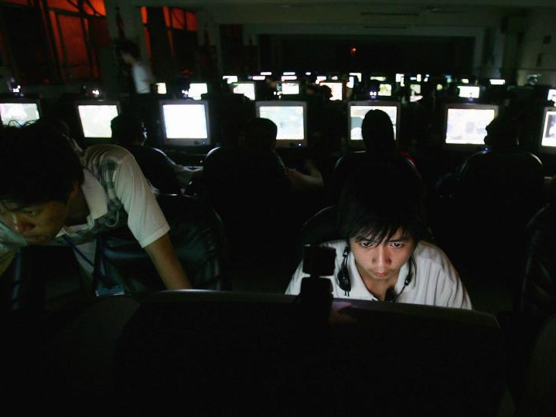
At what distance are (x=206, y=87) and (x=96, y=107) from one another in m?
4.01

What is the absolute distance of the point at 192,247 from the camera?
4.68 ft

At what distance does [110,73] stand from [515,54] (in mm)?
11007

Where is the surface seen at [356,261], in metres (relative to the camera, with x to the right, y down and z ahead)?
(0.23, 0.15, 1.21)

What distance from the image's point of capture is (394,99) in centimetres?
454

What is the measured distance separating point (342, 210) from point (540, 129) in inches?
128

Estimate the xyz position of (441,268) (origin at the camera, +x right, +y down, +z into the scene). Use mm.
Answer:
(473, 174, 1199)

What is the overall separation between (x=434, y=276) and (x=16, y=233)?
116 centimetres

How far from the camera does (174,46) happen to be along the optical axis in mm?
11643

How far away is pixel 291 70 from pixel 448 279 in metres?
18.5

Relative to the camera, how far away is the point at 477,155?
252 cm

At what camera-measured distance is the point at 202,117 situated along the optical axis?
4.08m

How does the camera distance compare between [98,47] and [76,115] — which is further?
[98,47]

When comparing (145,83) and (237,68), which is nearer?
(145,83)

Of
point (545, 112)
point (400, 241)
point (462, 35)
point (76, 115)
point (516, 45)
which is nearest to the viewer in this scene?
point (400, 241)

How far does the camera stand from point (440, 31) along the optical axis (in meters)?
14.7

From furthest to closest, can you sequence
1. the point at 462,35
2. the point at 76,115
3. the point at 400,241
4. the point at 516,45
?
the point at 462,35
the point at 516,45
the point at 76,115
the point at 400,241

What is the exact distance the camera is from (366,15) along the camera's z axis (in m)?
12.5

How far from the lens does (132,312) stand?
524 mm

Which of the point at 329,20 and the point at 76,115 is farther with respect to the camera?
the point at 329,20

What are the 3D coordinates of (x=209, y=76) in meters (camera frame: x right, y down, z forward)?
(-2.01, -3.88, 12.34)

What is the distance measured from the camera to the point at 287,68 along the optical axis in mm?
18841

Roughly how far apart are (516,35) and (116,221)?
13815 mm
